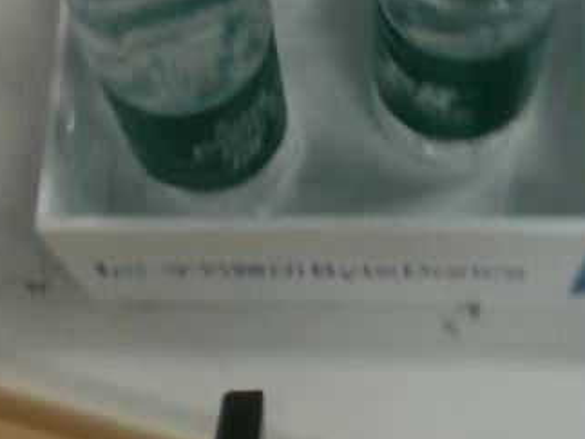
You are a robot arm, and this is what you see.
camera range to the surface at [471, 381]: 38.8cm
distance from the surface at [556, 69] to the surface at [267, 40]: 14.0cm
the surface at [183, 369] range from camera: 39.7cm
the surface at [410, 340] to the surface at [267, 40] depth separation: 5.8cm
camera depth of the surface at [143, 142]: 35.6cm
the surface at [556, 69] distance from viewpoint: 42.2cm
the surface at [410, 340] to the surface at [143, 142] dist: 12.0cm
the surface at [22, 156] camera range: 43.2cm
